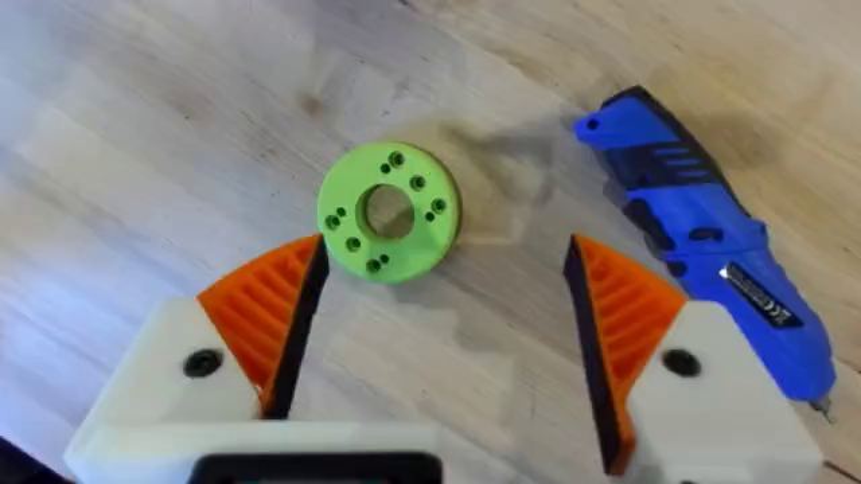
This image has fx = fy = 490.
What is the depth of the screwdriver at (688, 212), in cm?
25.2
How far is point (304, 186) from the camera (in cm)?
33.2
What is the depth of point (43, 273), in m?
0.372
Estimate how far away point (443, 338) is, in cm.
33.4
